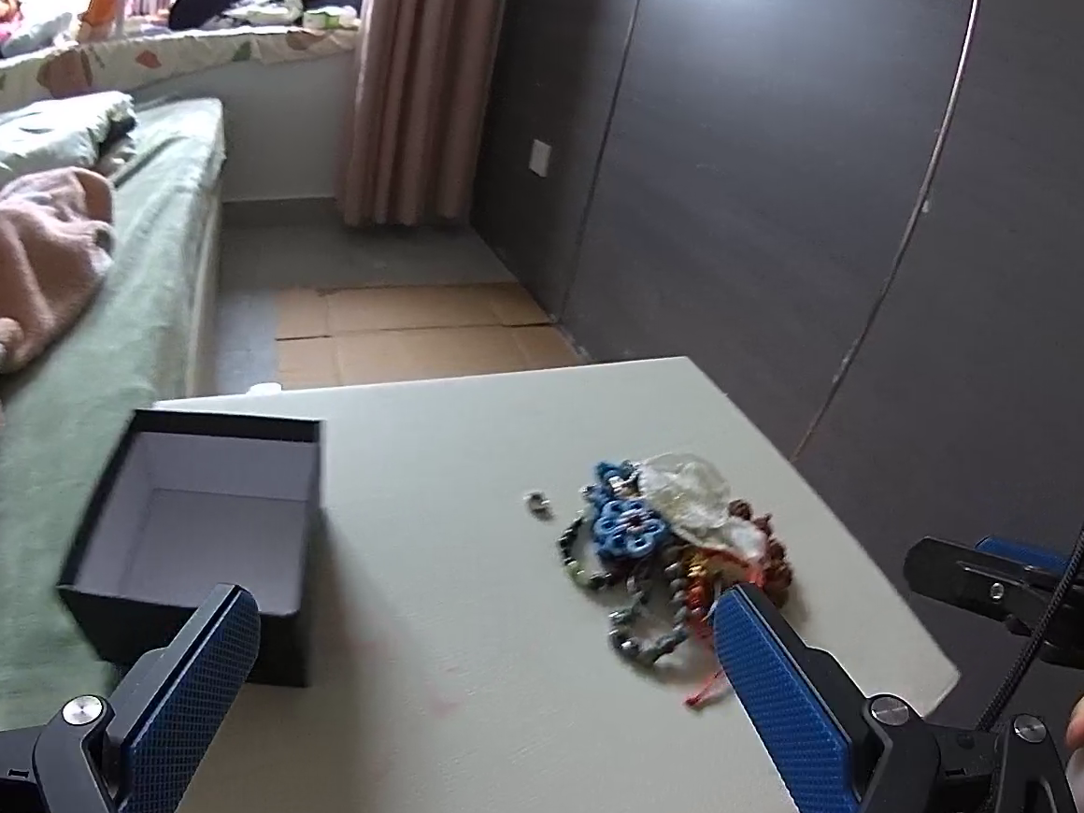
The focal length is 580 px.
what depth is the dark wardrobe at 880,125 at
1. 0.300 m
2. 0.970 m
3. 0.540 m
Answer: 3
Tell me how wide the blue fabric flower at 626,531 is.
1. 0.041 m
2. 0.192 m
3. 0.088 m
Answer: 1
